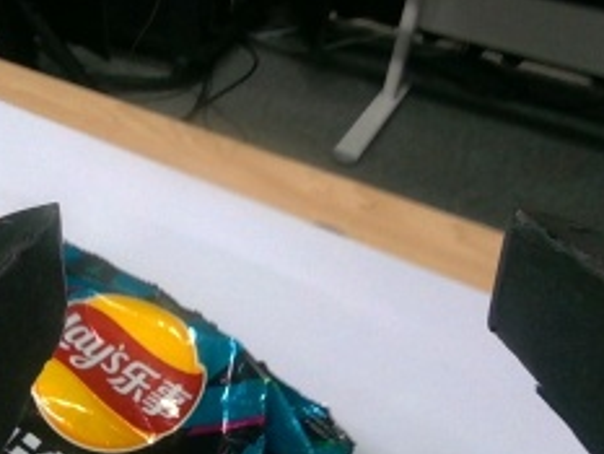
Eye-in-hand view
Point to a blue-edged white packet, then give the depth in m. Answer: not visible
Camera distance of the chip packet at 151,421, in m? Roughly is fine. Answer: 0.2
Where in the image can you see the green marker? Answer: green marker not found
